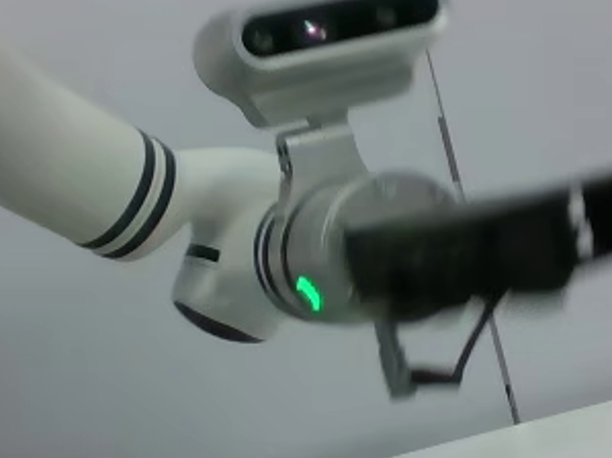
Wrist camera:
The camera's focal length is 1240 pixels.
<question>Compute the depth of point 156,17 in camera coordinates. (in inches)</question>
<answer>It's about 31.1 inches away.</answer>
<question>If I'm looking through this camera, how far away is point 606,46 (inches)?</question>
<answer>Maybe 32.1 inches.</answer>
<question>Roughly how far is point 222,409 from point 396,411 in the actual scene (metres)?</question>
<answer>approx 0.118 metres</answer>
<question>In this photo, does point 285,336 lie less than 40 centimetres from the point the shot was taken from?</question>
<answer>No.</answer>
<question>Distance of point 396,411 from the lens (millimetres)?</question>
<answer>About 837 millimetres.</answer>
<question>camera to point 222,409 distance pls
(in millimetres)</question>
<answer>It's about 827 millimetres away.</answer>
